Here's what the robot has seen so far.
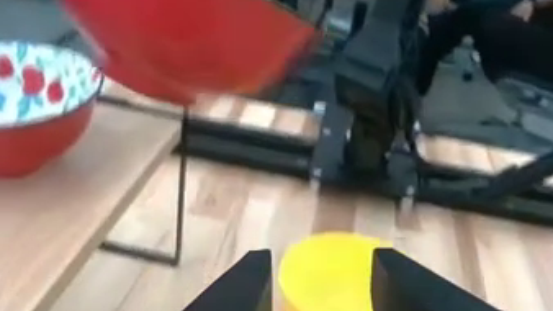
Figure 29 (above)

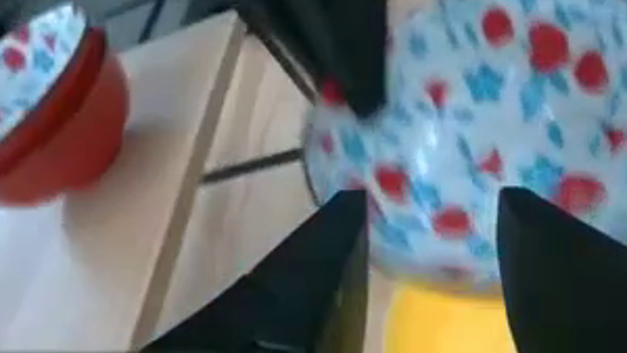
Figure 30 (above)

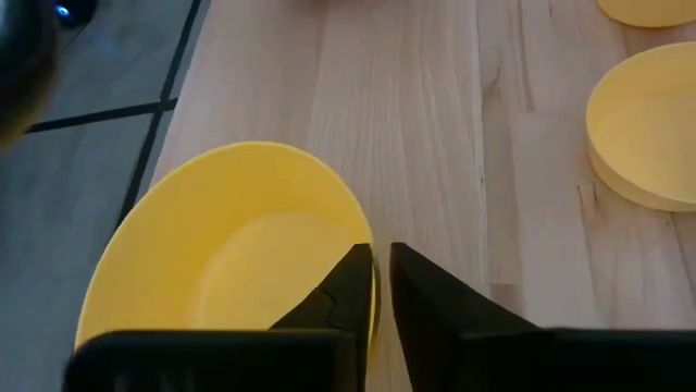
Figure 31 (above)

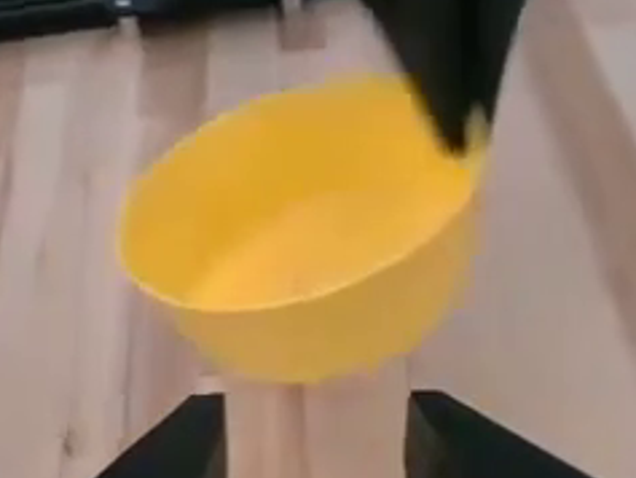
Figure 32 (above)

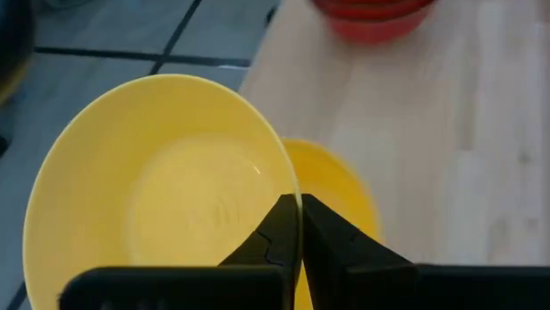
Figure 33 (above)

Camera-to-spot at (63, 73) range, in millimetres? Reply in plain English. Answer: Close to 2218 mm.
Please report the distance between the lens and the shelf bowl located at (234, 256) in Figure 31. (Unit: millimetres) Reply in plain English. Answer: Close to 158 mm.
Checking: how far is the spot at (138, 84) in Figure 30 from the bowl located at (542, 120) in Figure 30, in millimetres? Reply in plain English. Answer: approx 289 mm
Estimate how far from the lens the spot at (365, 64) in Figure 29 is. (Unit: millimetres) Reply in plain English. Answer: It's about 551 mm away.
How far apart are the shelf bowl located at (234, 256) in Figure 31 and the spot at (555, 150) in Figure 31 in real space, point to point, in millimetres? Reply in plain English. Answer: Around 264 mm, point to point.
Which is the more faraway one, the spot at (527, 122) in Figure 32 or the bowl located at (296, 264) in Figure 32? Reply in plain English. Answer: Farther: the spot at (527, 122) in Figure 32
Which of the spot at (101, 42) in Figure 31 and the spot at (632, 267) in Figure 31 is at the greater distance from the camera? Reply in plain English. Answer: The spot at (101, 42) in Figure 31 is the farther one.
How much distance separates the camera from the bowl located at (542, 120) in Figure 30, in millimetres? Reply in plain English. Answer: About 226 mm from the camera.
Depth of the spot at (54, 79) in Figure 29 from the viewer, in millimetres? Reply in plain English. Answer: That's 348 mm.
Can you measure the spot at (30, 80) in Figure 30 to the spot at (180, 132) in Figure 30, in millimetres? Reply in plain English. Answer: That's roughly 108 mm.
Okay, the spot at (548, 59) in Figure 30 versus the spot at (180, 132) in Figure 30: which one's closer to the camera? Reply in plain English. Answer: the spot at (548, 59) in Figure 30
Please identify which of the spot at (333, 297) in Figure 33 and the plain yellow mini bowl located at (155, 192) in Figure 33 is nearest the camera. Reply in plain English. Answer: The spot at (333, 297) in Figure 33 is closer to the camera.
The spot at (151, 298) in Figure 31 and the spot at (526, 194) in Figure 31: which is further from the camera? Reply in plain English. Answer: The spot at (526, 194) in Figure 31 is farther.
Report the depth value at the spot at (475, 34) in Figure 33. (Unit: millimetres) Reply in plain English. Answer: The camera is 427 mm from the spot at (475, 34) in Figure 33.
